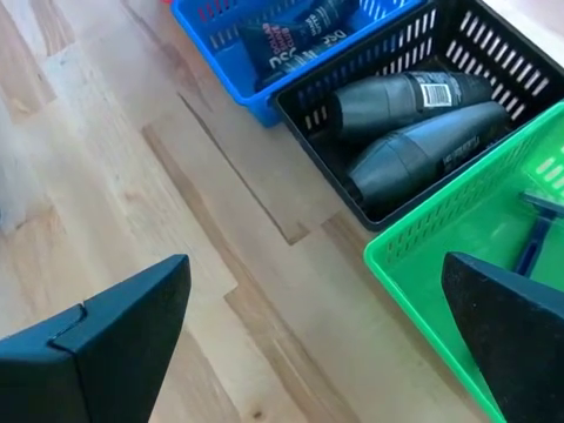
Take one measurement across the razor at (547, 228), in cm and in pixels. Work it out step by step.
Real size ~ 4.1 cm
Endpoints: (534, 266), (556, 203)
Size in the image = sqrt((556 - 534)**2 + (266 - 203)**2) = 67 px
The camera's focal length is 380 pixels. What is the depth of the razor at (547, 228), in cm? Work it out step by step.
Distance = focal length * real size / size in the image = 380 * 4.1 / 67 = 23.3 cm
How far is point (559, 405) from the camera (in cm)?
6.9
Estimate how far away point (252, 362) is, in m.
0.245
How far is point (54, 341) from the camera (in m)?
0.060
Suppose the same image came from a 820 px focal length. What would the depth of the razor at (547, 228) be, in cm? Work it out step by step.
Distance = focal length * real size / size in the image = 820 * 4.1 / 67 = 50.2 cm
